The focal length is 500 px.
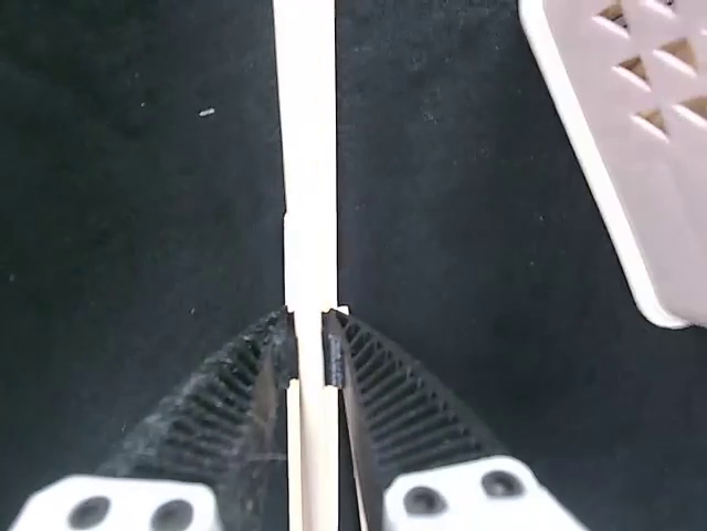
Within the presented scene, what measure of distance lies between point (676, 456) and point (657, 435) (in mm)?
14

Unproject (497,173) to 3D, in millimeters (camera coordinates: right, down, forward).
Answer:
(52, -30, 173)

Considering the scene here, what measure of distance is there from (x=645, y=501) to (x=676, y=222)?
0.12 metres

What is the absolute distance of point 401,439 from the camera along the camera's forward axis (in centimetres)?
9.2

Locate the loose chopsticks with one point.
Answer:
(307,167)

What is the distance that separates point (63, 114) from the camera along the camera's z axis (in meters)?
0.15

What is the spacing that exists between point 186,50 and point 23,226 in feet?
0.23

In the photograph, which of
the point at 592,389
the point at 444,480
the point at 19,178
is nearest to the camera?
the point at 444,480

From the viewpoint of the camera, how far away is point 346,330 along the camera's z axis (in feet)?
0.41

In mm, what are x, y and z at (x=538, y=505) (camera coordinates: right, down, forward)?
(29, 37, 75)

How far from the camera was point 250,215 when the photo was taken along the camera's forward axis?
161 millimetres

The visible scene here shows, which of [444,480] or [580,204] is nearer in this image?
[444,480]

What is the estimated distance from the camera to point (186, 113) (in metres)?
0.15

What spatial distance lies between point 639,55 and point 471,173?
0.06 metres

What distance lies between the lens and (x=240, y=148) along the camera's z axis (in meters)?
0.16

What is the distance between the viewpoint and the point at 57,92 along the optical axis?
148 millimetres

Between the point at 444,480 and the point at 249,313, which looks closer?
the point at 444,480

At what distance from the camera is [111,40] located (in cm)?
14.9
